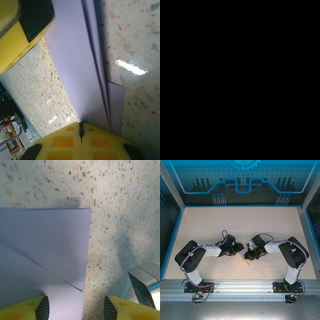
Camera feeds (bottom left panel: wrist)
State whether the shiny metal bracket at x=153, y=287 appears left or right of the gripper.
Right
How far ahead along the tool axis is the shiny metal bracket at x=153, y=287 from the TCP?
Roughly 11 mm
